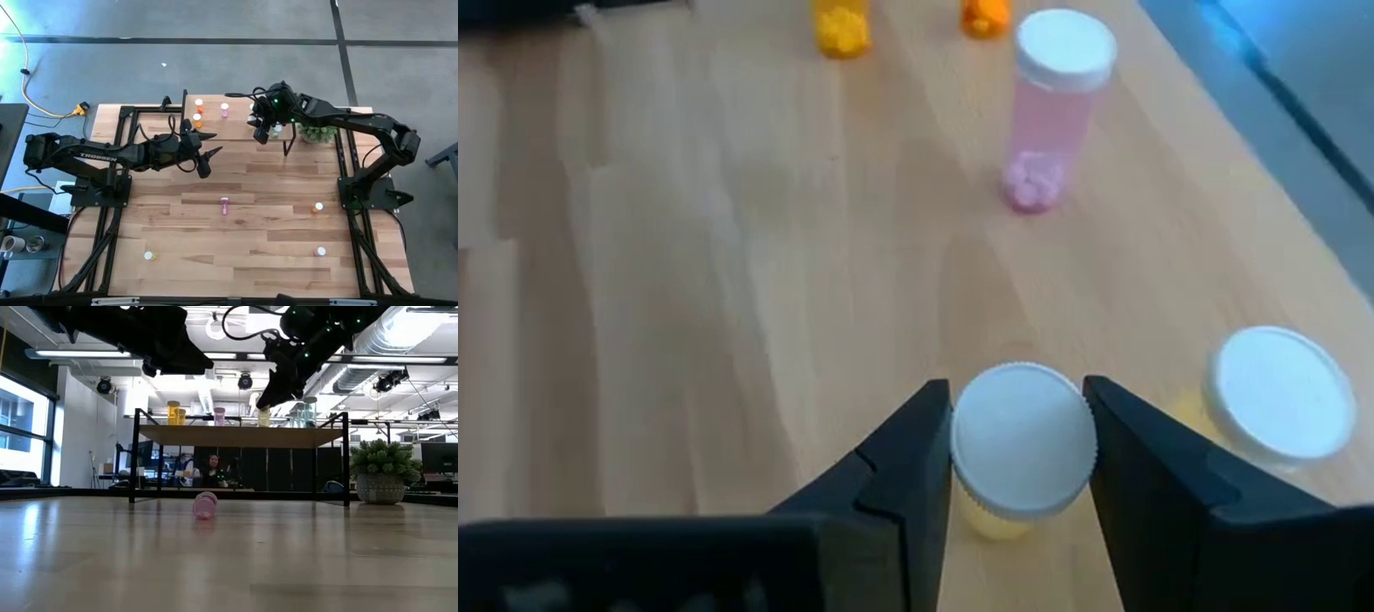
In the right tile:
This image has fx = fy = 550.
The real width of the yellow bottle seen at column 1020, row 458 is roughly 0.9 in.
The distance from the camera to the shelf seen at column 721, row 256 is 13.7 in.
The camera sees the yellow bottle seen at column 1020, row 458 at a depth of 3.5 in.
